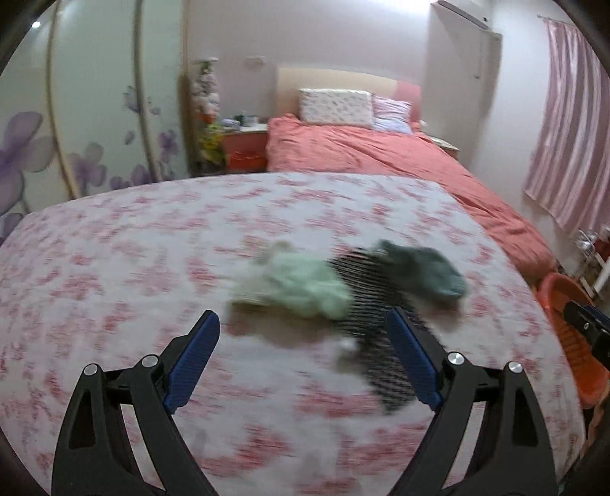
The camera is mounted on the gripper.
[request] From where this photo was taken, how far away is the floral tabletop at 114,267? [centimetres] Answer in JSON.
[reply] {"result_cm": 21.2}
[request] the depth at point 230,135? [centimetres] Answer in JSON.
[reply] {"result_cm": 178.9}
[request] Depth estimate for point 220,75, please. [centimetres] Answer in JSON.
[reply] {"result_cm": 166.9}
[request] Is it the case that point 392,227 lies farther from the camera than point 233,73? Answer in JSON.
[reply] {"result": false}
